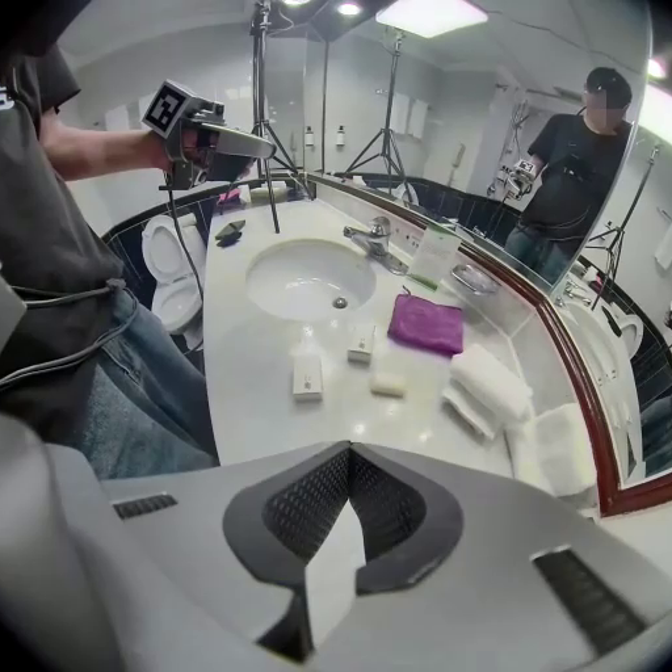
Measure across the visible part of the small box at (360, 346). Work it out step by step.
Real size ≈ 6.7 cm
Endpoints: (359, 361), (363, 324)
Apparent size = √((363 − 359)² + (361 − 324)²) = 37 px
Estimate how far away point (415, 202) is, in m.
1.703
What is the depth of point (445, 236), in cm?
42.5
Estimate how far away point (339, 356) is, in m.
0.342
